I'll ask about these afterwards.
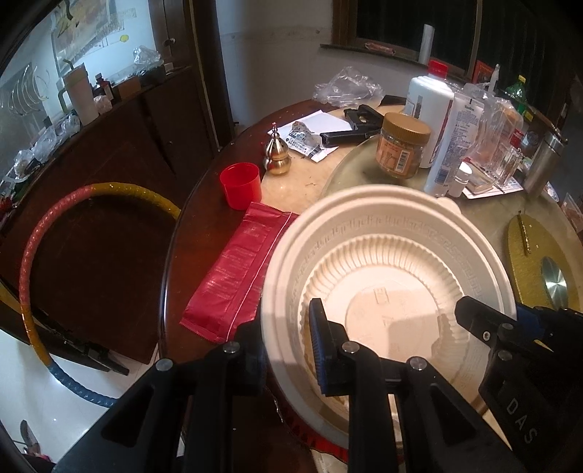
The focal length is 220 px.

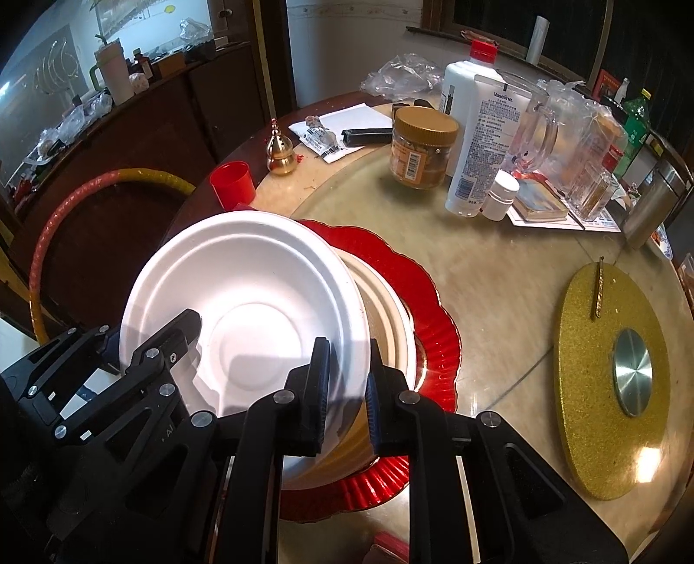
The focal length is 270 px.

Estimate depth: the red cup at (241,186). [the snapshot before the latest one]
The estimated depth of the red cup at (241,186) from the camera is 27.1 centimetres.
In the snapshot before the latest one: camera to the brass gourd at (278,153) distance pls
The brass gourd at (278,153) is at a depth of 31.6 centimetres.
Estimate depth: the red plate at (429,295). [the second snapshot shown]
The camera is separated from the red plate at (429,295) by 17.1 centimetres.
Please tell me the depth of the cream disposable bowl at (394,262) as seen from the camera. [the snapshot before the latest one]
The cream disposable bowl at (394,262) appears at a camera distance of 14.7 centimetres.
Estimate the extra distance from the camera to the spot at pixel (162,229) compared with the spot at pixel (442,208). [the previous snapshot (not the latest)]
The range offset of the spot at pixel (162,229) beyond the spot at pixel (442,208) is 78.9 centimetres.
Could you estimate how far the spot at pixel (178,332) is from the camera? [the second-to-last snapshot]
From where the picture was taken, the spot at pixel (178,332) is about 20.7 centimetres away.
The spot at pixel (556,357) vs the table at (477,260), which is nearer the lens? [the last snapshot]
When the spot at pixel (556,357) and the table at (477,260) are compared by distance to the camera, the closer is the spot at pixel (556,357).
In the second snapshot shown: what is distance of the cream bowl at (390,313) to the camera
The cream bowl at (390,313) lies at roughly 14.8 centimetres from the camera.
